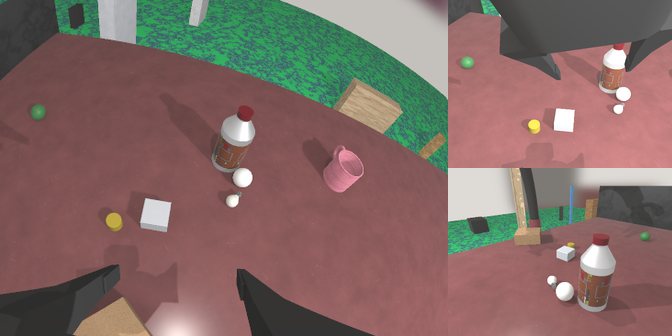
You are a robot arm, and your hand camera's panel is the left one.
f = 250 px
### Is the target, the ball at pixel (242, 177), left or right of where the fingers are?
Right.

### To center the gripper on the bulb, go left or right?
Right.

### to get to the bottle, which way does the gripper go and how far on each axis
Right 64mm; up 141mm; forward 324mm.

### distance gripper fingertips→the box at pixel (117, 327)?
270mm.

### Follow the gripper's pointing line: does it get within 41mm of the block at pixel (155, 215)? (Y/N)
N.

### In this picture, the cylinder is left of the gripper or right?
Left.

